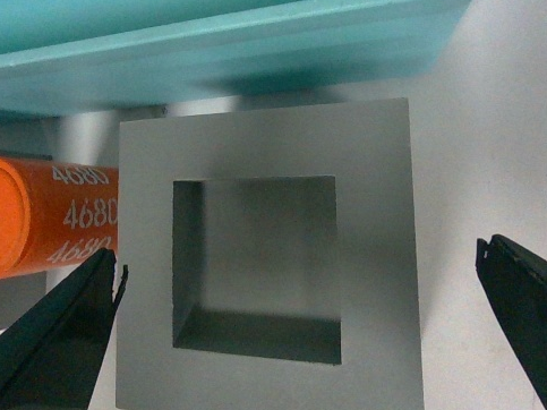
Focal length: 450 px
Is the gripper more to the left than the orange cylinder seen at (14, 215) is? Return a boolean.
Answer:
False
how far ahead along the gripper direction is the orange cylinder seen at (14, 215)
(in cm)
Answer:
5.4 centimeters
